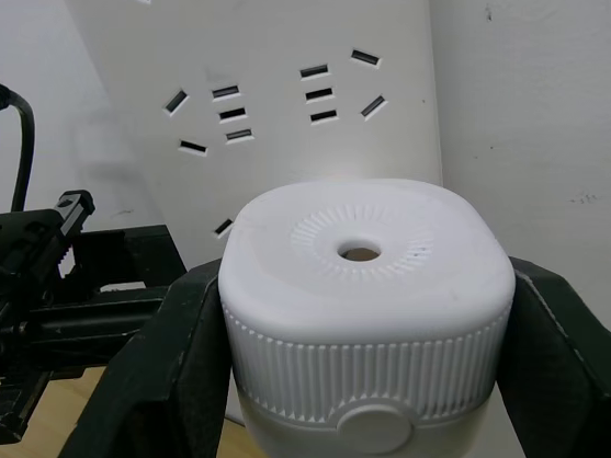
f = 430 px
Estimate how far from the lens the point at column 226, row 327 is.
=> 82 mm
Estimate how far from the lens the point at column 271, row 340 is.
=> 68 mm
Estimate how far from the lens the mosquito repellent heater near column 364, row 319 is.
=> 66 mm
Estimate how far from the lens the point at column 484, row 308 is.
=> 67 mm
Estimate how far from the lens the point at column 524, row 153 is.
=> 141 mm
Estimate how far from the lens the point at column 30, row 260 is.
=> 134 mm
